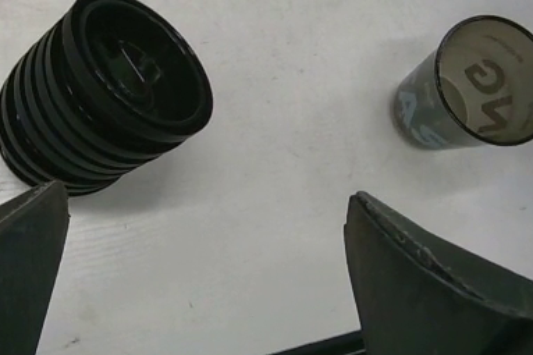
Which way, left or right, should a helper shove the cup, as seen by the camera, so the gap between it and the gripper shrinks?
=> left
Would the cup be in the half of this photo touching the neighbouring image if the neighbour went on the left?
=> no
